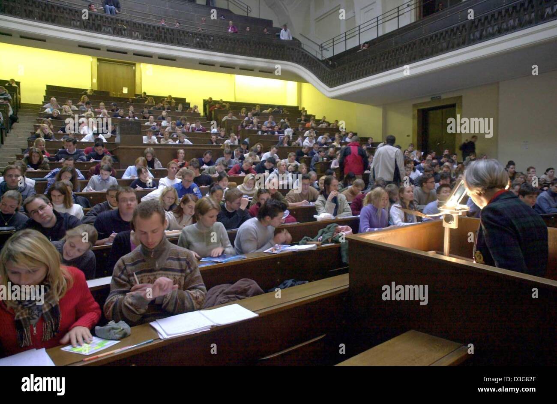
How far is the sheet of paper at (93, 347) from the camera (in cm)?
159.9
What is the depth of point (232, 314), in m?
1.92
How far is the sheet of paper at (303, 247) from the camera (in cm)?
305.1
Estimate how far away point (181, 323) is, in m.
1.78
